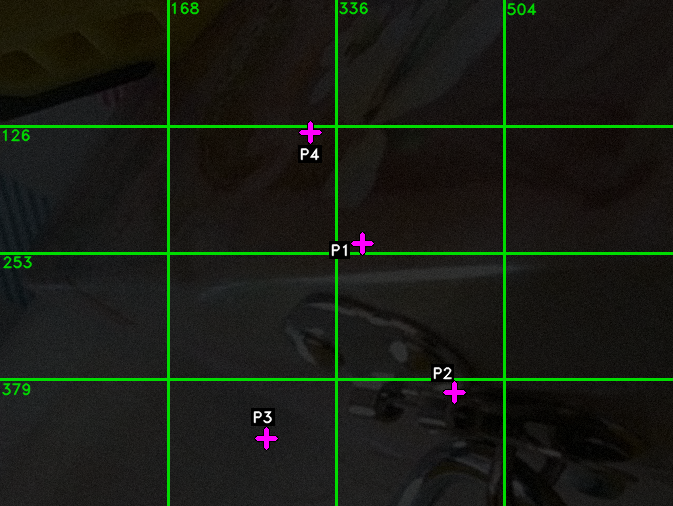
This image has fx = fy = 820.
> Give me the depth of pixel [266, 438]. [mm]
238 mm
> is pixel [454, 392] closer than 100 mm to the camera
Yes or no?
Yes
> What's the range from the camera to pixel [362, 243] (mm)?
65 mm
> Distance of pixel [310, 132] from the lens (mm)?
83 mm
